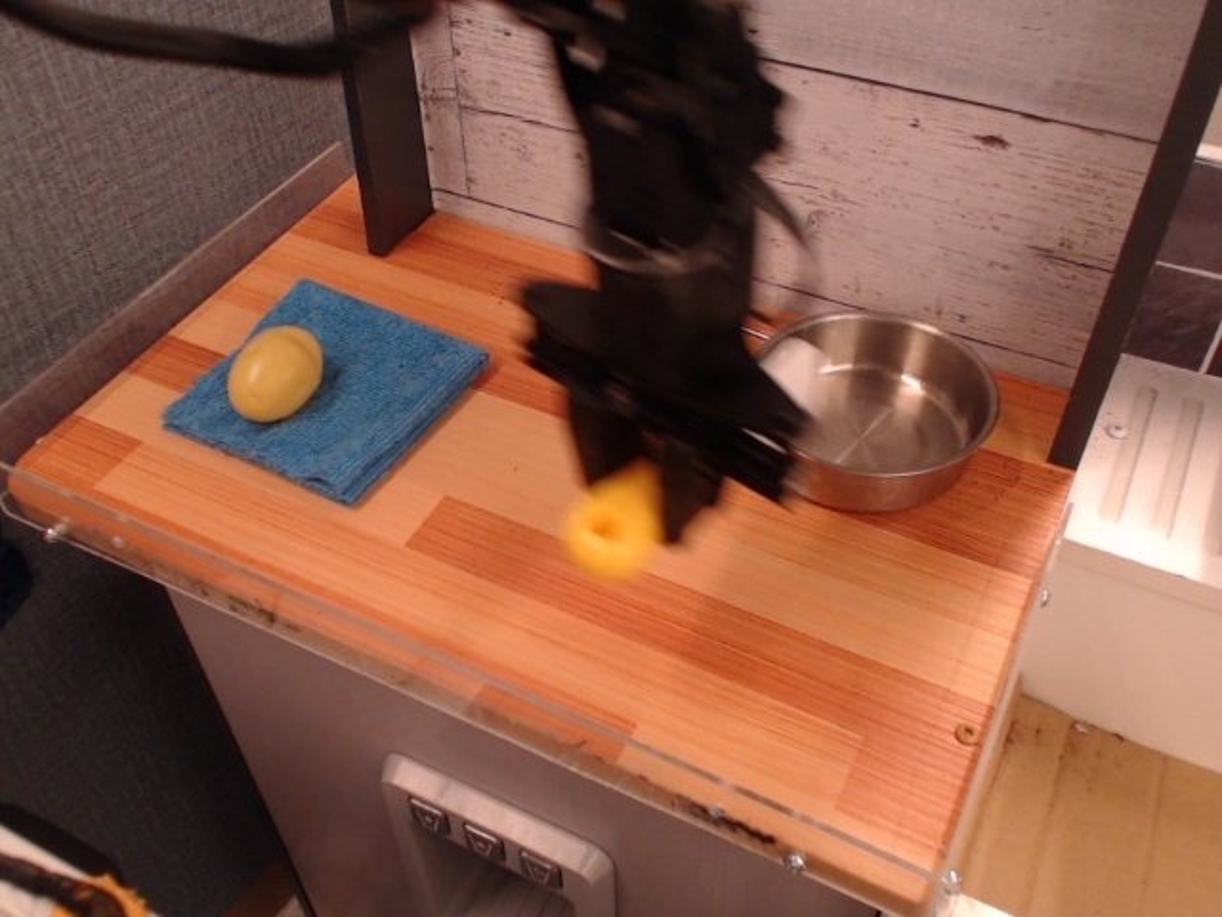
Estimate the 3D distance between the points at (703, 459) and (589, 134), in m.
0.102
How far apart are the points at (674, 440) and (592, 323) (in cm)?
4.6
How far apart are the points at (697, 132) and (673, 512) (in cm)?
13.2
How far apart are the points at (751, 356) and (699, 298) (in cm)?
2.9
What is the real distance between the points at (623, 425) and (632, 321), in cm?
6.2
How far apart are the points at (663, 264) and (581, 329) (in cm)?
5.9
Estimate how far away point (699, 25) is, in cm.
24.5
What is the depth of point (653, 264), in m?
0.302
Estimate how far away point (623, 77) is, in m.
0.309
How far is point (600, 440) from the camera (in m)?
0.376
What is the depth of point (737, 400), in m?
0.331
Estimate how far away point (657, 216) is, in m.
0.297
